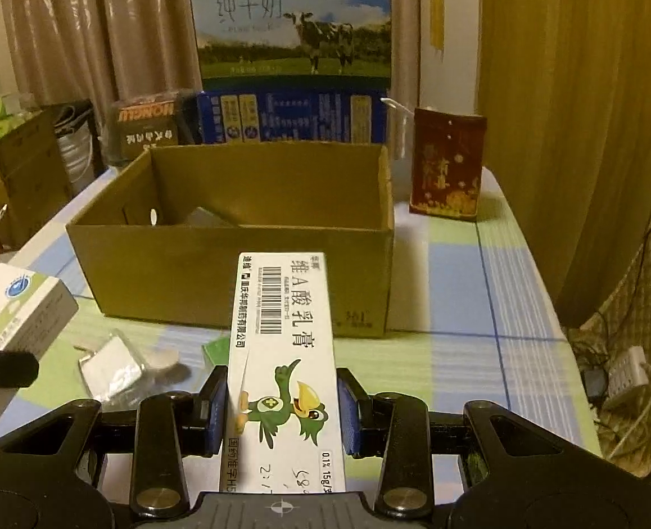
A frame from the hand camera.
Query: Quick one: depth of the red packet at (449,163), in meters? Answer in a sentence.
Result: As far as I can tell, the red packet at (449,163) is 0.550 metres from the camera.
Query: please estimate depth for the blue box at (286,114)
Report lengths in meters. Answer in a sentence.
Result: The distance from the camera to the blue box at (286,114) comes out to 0.570 metres.
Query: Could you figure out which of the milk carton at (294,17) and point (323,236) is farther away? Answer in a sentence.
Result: Ranking the milk carton at (294,17) and point (323,236) by depth, the farther comes out as the milk carton at (294,17).
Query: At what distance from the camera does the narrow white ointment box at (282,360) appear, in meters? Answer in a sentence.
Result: The photo places the narrow white ointment box at (282,360) at a depth of 0.131 metres.
